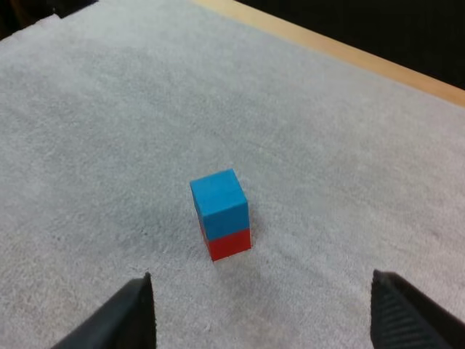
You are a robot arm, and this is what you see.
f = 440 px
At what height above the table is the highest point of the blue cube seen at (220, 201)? 3.1 inches.
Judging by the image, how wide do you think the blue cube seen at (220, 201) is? 1.6 inches.
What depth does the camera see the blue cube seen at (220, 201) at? 14.4 inches.
